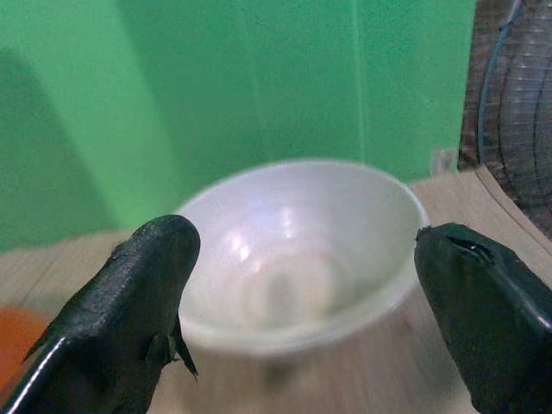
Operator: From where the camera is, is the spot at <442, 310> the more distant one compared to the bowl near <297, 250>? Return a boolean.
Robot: false
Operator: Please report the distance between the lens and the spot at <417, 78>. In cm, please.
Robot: Looks like 25.9cm.
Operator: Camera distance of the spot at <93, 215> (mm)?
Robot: Somewhere near 313mm.
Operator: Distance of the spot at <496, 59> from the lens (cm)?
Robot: Close to 32.8cm.
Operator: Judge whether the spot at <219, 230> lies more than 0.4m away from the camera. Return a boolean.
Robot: false
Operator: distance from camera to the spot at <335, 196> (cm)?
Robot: The camera is 23.8cm from the spot at <335, 196>.
